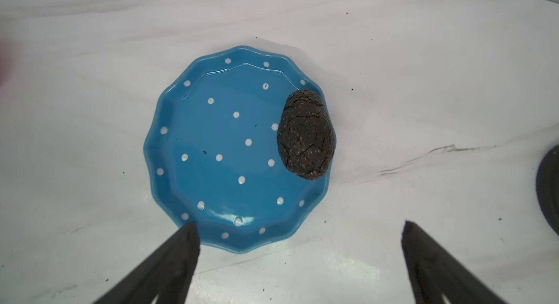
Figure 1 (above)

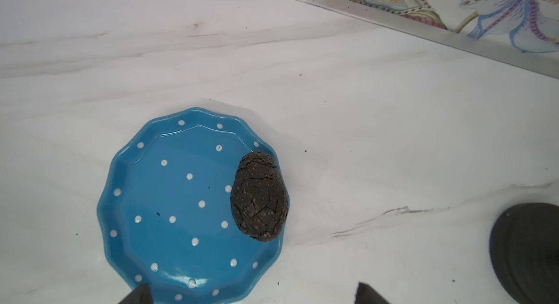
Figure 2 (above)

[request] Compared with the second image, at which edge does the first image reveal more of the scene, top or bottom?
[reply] Bottom
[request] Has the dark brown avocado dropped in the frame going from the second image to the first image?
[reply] No
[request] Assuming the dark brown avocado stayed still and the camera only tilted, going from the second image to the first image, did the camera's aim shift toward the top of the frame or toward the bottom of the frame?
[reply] Toward the bottom of the frame
